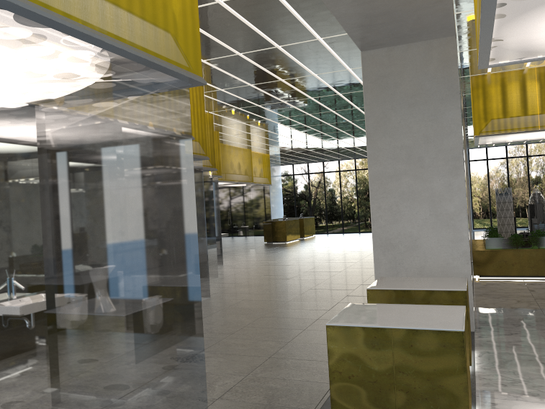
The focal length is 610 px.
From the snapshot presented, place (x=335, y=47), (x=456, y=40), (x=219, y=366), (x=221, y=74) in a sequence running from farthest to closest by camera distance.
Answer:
(x=221, y=74) > (x=335, y=47) > (x=456, y=40) > (x=219, y=366)

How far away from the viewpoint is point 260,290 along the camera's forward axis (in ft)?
61.2

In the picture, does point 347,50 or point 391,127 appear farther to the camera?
point 347,50

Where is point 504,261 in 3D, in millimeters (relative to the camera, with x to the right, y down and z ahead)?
(6380, 1656, 20202)

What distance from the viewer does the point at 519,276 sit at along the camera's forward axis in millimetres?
20457

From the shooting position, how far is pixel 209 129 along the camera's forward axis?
22.1m

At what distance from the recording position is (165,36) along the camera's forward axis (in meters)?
6.12

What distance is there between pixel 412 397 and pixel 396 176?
21.5 feet

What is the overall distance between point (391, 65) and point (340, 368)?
7438mm

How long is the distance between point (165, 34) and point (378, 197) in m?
7.56

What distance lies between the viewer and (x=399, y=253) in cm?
1279

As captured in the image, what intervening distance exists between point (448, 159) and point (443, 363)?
6.49 metres

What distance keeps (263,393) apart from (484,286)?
1167 centimetres

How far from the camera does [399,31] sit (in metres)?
11.7

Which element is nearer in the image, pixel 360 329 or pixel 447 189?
pixel 360 329

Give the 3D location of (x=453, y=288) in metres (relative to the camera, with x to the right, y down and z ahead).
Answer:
(2.43, 1.19, 9.69)

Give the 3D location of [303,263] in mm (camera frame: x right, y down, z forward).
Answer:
(1171, 2472, 26892)

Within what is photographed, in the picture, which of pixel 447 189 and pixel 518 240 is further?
pixel 518 240

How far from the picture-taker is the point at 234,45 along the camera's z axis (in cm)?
1331

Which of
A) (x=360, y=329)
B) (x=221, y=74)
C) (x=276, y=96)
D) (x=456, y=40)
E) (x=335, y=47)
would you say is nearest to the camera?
(x=360, y=329)

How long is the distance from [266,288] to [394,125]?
7889mm

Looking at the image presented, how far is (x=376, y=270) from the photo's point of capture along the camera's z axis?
42.3 feet

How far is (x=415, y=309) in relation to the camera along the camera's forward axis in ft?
25.9
